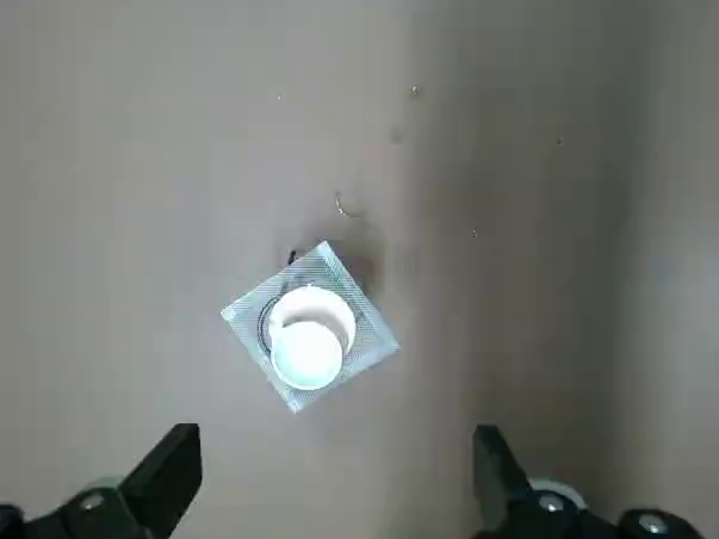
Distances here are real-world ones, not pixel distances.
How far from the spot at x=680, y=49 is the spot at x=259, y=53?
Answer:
around 47.9 cm
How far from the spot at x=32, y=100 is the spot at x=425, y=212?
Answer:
around 47.4 cm
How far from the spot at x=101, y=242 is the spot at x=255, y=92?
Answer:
around 26.1 cm
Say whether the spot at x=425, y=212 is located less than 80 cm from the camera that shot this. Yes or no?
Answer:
yes
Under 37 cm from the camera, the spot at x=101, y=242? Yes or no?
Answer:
no
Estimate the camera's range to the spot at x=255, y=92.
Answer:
around 53.6 cm
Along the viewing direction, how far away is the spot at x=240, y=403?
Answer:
around 59.9 cm
